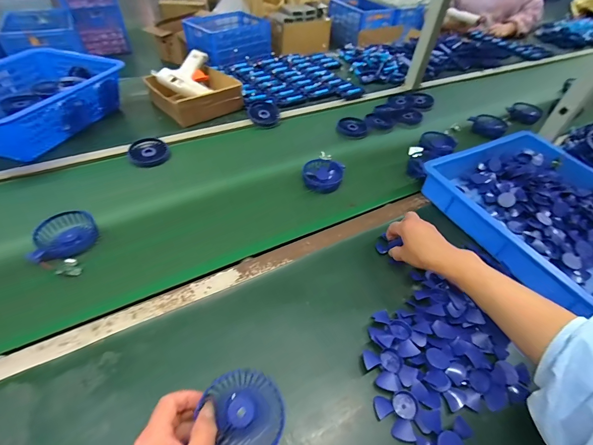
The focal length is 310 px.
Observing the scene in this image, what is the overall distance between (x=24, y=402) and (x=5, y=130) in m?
0.518

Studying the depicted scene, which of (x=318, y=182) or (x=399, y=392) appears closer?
(x=399, y=392)

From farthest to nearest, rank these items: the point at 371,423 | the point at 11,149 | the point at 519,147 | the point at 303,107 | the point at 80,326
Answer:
the point at 303,107, the point at 519,147, the point at 11,149, the point at 80,326, the point at 371,423

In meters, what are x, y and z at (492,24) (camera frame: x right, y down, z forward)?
(0.995, -1.005, 1.552)

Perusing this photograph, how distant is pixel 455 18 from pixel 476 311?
158.0 cm

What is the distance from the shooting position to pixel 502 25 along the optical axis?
1.522m

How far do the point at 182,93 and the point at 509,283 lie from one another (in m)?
0.870

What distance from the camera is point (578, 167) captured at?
677 mm

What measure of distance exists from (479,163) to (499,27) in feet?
4.366

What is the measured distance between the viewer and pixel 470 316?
1.512 feet

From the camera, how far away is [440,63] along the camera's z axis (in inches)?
44.50

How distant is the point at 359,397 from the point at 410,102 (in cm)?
86.9

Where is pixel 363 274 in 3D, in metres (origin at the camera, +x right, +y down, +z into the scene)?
(0.114, 0.088, 0.520)

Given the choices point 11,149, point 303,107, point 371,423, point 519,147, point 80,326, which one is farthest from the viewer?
point 303,107

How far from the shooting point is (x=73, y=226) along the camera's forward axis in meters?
0.543

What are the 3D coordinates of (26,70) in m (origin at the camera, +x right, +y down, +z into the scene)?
(-0.719, -0.405, 0.816)

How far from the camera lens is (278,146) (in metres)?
0.836

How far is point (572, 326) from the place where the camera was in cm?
32.7

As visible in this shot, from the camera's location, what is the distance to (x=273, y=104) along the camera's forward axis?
0.858 metres

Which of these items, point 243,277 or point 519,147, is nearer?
point 243,277

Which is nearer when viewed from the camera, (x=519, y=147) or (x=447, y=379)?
(x=447, y=379)

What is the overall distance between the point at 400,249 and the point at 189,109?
2.041 feet

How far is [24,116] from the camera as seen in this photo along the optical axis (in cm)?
62.3
